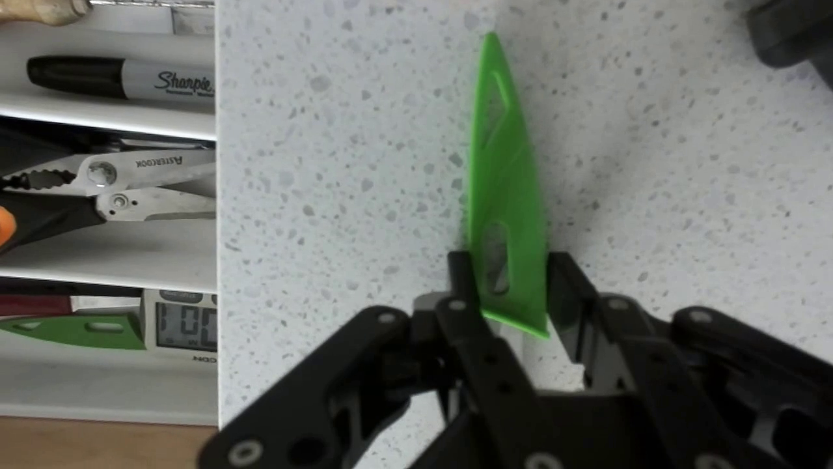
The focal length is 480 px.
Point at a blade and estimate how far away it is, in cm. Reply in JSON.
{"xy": [148, 168], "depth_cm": 28.1}
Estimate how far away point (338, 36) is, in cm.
14.5
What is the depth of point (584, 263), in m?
0.176
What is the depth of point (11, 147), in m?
0.256
